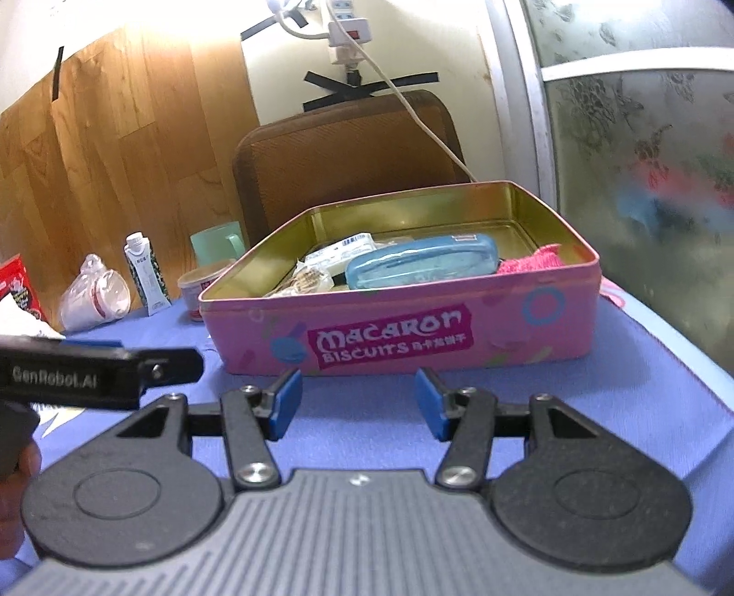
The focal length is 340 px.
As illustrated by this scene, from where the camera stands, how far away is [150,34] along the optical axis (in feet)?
1.264

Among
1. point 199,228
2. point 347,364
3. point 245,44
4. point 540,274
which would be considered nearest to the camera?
point 540,274

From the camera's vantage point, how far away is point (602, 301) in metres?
0.241

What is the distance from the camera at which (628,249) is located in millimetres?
367

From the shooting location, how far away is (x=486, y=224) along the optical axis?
1.502ft

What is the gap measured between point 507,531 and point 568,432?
0.044 metres

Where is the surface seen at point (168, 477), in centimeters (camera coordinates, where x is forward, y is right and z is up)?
(4.9, -3.5, -3.4)

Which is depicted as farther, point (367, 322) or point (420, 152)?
point (420, 152)

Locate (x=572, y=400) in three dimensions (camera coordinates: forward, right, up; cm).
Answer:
(16.8, 13.0, -6.5)

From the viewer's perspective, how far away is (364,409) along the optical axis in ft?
0.681

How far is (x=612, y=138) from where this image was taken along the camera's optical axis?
32.4 centimetres

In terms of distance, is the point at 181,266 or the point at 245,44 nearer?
the point at 245,44

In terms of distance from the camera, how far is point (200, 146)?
1.618 ft

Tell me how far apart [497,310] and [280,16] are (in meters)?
0.480

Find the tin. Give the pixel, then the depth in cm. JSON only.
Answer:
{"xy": [459, 339], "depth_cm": 20.5}

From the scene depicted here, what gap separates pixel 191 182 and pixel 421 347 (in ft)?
1.639

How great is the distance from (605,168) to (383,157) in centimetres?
34.2

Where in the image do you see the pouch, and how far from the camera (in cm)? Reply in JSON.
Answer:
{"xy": [420, 268], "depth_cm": 30.0}

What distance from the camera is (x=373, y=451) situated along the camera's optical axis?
17.5 centimetres
